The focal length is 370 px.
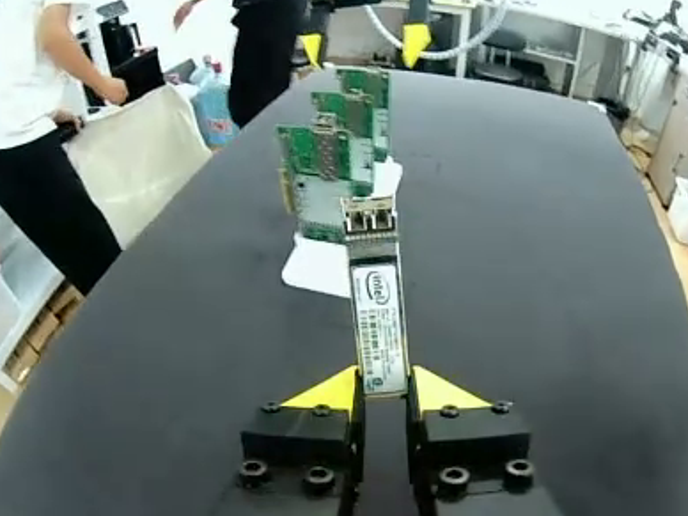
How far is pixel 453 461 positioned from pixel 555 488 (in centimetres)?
23.1

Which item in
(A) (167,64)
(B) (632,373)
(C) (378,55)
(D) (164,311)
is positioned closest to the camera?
(B) (632,373)

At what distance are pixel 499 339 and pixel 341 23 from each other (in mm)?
3143

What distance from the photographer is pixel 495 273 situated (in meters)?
0.365

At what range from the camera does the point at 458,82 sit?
73.9 cm

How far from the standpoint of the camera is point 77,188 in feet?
2.559

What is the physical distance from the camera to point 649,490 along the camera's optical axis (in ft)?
0.593

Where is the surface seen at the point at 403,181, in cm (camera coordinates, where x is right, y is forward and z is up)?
(7.8, 48.3, 10.1)

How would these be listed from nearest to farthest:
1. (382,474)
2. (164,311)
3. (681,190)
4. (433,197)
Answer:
1. (382,474)
2. (164,311)
3. (433,197)
4. (681,190)

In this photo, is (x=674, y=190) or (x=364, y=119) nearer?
(x=364, y=119)

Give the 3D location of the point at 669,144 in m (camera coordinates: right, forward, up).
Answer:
(1.791, 1.411, 0.603)

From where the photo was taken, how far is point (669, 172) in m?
1.421

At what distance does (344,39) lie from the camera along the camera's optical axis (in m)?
2.806

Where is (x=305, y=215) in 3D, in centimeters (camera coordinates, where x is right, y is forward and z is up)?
(-3.5, 34.1, 3.9)

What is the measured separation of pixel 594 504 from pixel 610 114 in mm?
2506

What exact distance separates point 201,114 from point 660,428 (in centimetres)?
236.7

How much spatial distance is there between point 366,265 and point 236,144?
1.813ft

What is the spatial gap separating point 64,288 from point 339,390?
1742mm

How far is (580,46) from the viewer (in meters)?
1.896

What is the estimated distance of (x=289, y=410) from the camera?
0.086m

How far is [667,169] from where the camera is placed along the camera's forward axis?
56.69 inches

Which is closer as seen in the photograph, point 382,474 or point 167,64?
point 382,474

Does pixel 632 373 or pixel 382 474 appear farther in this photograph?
pixel 632 373
